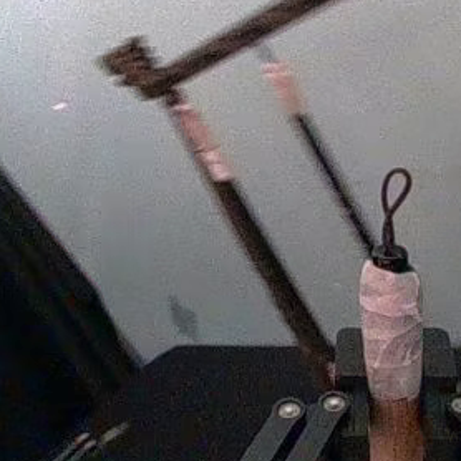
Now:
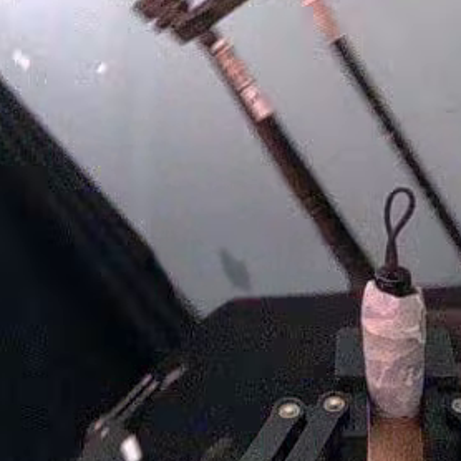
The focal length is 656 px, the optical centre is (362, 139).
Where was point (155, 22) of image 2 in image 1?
[120, 77]
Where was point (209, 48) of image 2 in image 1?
[171, 108]
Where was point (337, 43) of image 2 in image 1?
[298, 118]
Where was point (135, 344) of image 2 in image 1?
[71, 391]
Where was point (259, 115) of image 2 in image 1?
[217, 176]
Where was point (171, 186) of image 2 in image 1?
[123, 231]
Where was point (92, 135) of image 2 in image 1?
[44, 173]
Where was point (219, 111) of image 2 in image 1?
[178, 161]
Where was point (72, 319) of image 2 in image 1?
[7, 363]
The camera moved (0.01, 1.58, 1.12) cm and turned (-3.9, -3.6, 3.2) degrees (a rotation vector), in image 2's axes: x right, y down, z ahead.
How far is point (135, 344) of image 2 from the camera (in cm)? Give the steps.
Match in image 1: (71, 391)
Lens distortion: small
Without the rotation = (71, 391) rotated by (3.9, 3.6, -3.2) degrees = (138, 349)
Shift in y = 349 − 344 = 5 px, too small to triangulate
Estimated depth ≈ 102.6 cm
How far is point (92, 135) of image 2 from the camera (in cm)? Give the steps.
Match in image 1: (44, 173)
Lens distortion: small
Without the rotation = (44, 173) rotated by (3.9, 3.6, -3.2) degrees = (95, 144)
Shift in y = 144 − 135 = 9 px, too small to triangulate
Estimated depth ≈ 92.4 cm
